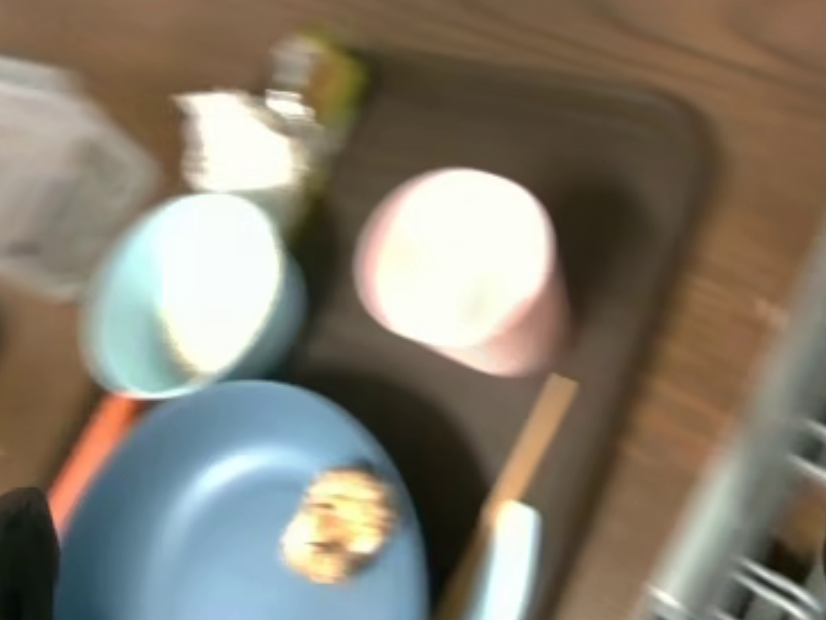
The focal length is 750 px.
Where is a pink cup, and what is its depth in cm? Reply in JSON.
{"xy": [458, 273], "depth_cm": 34.1}
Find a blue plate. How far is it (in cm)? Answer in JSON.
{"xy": [188, 614], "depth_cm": 37.2}
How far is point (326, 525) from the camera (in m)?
0.342
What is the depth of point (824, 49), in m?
0.380
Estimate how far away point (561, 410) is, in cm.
34.7
